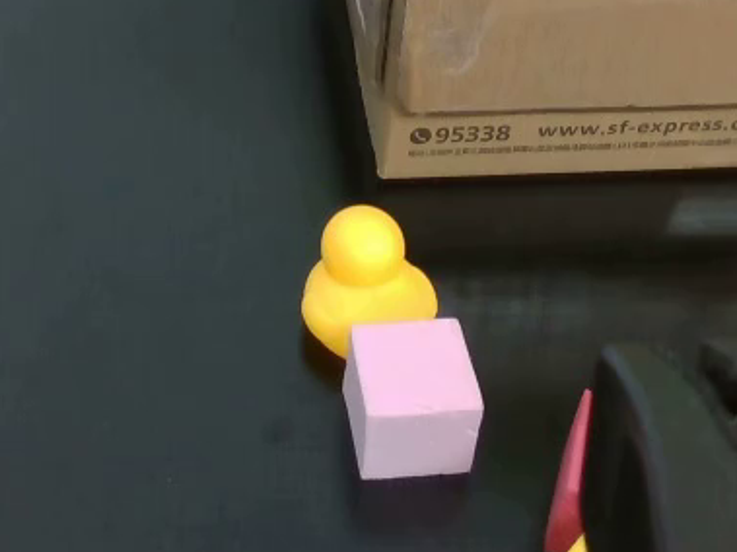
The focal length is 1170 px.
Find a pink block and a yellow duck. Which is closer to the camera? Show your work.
Pink block: pixel (411, 385), depth ≈ 36.0 cm
Yellow duck: pixel (364, 280), depth ≈ 40.0 cm
Comparison: 36.0 < 40.0
Answer: pink block
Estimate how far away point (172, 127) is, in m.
0.502
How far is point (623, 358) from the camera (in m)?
0.106
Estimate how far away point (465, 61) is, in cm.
42.9
